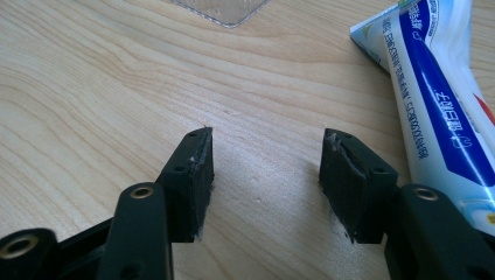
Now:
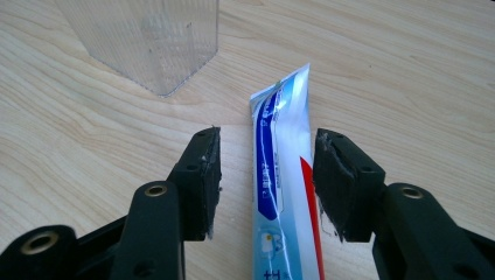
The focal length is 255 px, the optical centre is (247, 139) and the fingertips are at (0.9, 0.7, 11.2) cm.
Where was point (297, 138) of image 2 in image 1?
[459, 69]
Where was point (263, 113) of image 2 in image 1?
[412, 24]
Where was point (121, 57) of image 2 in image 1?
out of view
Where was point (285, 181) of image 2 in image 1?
[477, 124]
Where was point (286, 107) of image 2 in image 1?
[446, 18]
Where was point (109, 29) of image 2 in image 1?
out of view
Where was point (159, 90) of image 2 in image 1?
[223, 19]
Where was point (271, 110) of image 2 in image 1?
[425, 19]
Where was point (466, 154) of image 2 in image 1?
out of view
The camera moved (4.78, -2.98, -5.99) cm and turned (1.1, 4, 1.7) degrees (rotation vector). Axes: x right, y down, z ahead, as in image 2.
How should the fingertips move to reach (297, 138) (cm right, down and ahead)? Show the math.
Match in image 1: (459, 69)
Lens distortion: small
With the camera's turn undone = (459, 69) rotated by (-1.1, -4, -1.7) degrees = (428, 72)
Parallax in x = 428 - 297 = 131 px
Pixels from centre = 428 - 247 = 181 px
Depth = (focal length · move right - pixels from centre · move ahead) / parallax = (255 · 4.78 - 181 · (-5.99)) / 131 = (1218.9 - (-1084.19)) / 131 = 2303.09 / 131 = 17.6 cm
Right of the camera = (x - centre x) · depth / focal length = (297 - 247) · 17.6 / 255 = 3.5 cm
Down from the camera = (y - centre y) · depth / focal length = (138 - 139) · 17.6 / 255 = -0.1 cm
Offset = (right, down, depth) - fingertips = (3.5, -0.1, 17.6) - (0.9, 0.7, 11.2) = (2.6, -0.8, 6.4) cm
Would the fingertips close on that exact spot? no
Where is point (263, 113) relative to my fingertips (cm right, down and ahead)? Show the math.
Match in image 1: (412, 24)
Lens distortion: small
With the camera's turn undone = (412, 24) rotated by (-1.1, -4, -1.7) degrees = (383, 30)
Parallax in x = 383 - 263 = 120 px
Pixels from centre = 383 - 247 = 136 px
Depth = (focal length · move right - pixels from centre · move ahead) / parallax = (255 · 4.78 - 136 · (-5.99)) / 120 = (1218.9 - (-814.64)) / 120 = 2033.54 / 120 = 16.9 cm
Right of the camera = (x - centre x) · depth / focal length = (263 - 247) · 16.9 / 255 = 1.1 cm
Down from the camera = (y - centre y) · depth / focal length = (113 - 139) · 16.9 / 255 = -1.7 cm
Offset = (right, down, depth) - fingertips = (1.1, -1.7, 16.9) - (0.9, 0.7, 11.2) = (0.2, -2.4, 5.7) cm
Would the fingertips close on that exact spot? no
